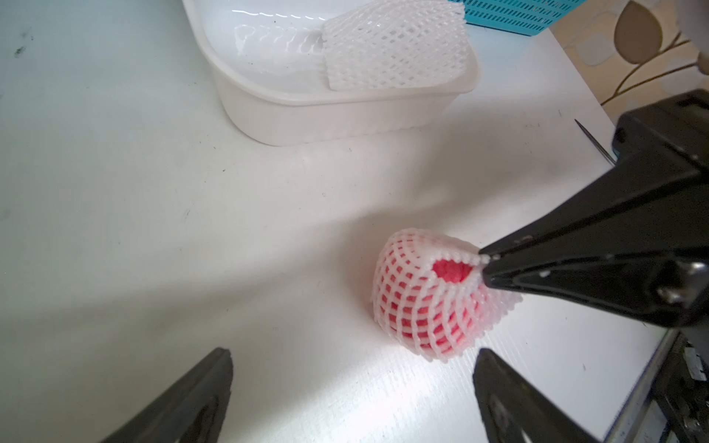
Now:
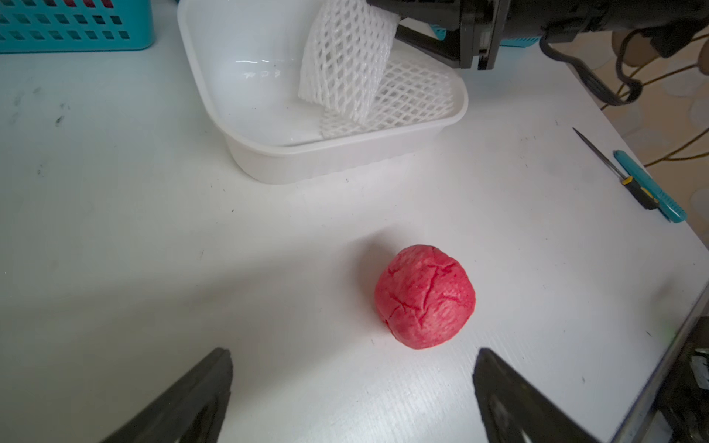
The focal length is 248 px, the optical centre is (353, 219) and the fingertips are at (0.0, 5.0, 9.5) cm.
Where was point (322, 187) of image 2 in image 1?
[323, 153]
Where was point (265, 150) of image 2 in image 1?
[265, 93]
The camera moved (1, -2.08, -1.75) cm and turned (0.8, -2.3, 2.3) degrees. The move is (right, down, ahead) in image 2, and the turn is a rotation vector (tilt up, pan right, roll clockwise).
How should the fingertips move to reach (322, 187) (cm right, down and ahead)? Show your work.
Same point in image 1: (323, 153)
Lens distortion: small, but non-square pixels can throw off triangulation
Depth: about 23.5 cm
Right of the camera = (x - centre x) * depth / focal length = (322 - 353) * 23.5 / 248 = -2.9 cm
Down from the camera = (y - centre y) * depth / focal length = (187 - 219) * 23.5 / 248 = -3.0 cm
Offset = (right, down, depth) - fingertips = (-2.9, -3.0, 23.5) - (0.0, 5.0, 9.5) = (-2.9, -8.0, 14.0) cm
Between the fingers? no
